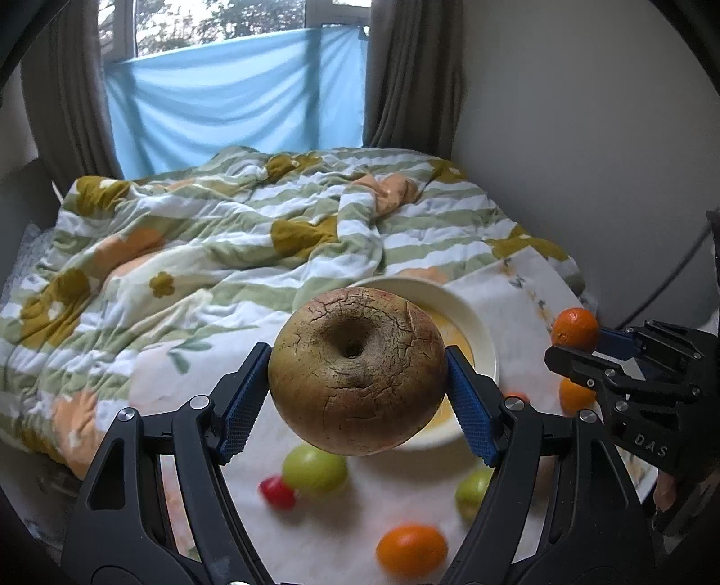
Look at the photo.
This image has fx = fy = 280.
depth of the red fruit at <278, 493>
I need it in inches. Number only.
6.6
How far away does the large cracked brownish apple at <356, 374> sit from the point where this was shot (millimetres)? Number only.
84
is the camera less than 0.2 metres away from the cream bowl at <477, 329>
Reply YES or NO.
NO.
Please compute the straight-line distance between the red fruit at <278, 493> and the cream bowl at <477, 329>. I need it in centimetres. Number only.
26.6
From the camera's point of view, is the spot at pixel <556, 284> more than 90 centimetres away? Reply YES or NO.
NO.
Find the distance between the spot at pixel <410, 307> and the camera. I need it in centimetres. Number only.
10.7
